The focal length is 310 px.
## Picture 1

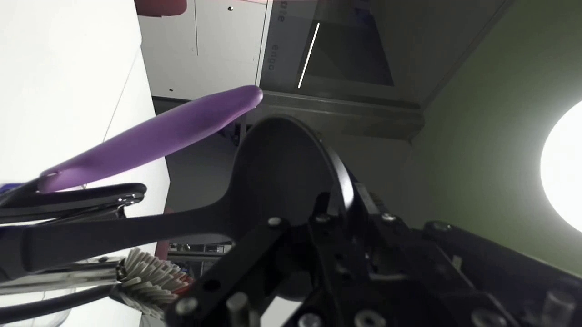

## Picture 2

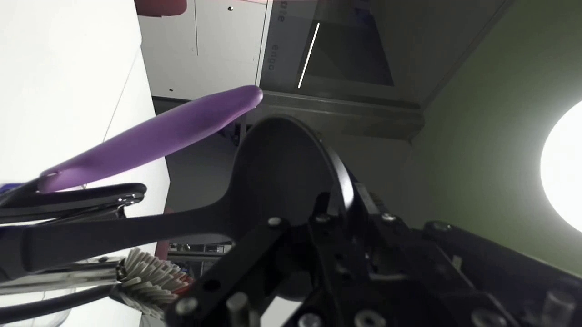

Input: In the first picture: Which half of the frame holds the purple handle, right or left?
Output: left
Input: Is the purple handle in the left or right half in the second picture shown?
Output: left
